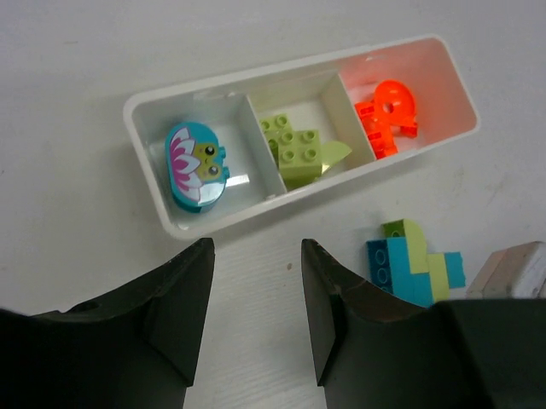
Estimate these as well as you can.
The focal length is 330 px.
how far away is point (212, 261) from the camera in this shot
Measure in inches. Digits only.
5.8
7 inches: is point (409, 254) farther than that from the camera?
Yes
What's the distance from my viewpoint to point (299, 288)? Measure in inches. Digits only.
11.1
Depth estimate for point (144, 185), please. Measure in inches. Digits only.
10.2
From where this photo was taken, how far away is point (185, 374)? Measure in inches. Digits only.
4.0
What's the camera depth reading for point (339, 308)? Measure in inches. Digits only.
3.1
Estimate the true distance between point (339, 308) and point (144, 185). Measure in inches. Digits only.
8.6
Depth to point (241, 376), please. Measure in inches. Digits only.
10.0
